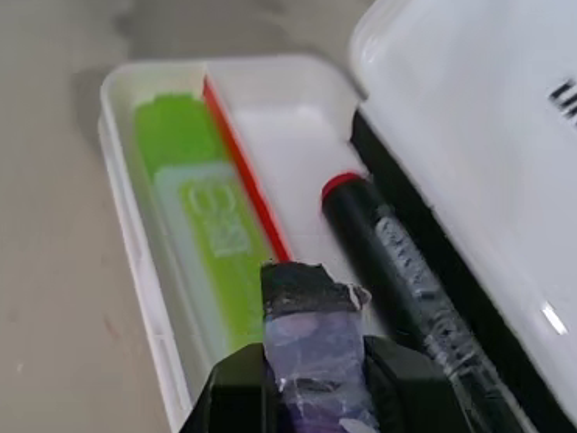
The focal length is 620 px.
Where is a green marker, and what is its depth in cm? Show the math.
Pixel: (212, 228)
Edges: (167, 235), (249, 205)
Size in pixels = sqrt((249 - 167)^2 + (235 - 205)^2) = 87 px
True size: about 2.5 cm
Depth = focal length * true size / size in pixels = 620 * 2.5 / 87 = 17.8 cm
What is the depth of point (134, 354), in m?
0.171
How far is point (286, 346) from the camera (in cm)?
8.8
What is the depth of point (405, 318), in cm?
17.3
